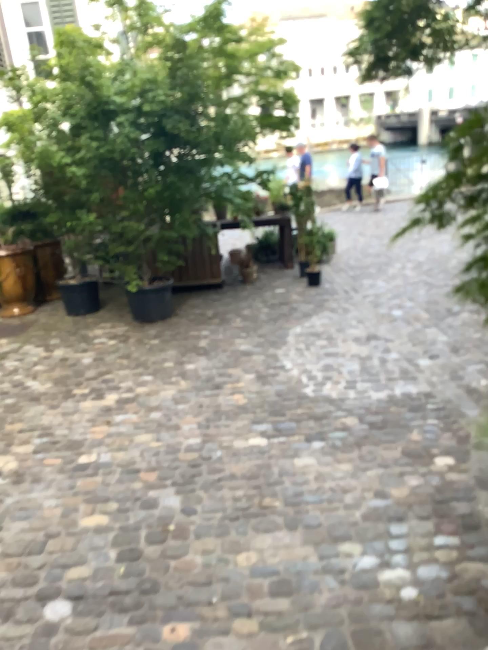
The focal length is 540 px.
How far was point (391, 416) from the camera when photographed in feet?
10.4

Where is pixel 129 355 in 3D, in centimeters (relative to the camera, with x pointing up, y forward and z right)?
(-32, 452, -95)

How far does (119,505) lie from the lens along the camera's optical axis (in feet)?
8.21

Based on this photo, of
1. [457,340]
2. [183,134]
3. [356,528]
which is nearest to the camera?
[356,528]

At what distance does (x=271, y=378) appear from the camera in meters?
3.84

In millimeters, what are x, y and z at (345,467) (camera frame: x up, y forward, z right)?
(-748, 2688, 514)

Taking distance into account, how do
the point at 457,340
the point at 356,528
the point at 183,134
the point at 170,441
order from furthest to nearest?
the point at 183,134 > the point at 457,340 > the point at 170,441 > the point at 356,528

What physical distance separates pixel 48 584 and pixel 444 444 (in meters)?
1.99

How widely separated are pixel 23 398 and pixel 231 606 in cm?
248

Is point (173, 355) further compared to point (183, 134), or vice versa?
point (183, 134)

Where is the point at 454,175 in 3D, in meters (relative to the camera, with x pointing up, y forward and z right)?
(0.29, 1.10, 0.43)

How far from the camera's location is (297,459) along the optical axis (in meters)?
2.78

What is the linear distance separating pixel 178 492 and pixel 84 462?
0.63m

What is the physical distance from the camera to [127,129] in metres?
4.62

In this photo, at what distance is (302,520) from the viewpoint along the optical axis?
91.2 inches

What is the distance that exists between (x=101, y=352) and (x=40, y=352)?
22.3 inches

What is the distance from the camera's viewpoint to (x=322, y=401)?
11.2 feet

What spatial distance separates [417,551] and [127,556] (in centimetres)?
115

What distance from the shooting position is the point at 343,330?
4723mm

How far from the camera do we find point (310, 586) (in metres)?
1.95

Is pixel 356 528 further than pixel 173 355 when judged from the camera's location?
No

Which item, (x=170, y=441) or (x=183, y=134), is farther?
(x=183, y=134)

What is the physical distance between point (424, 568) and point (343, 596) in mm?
350
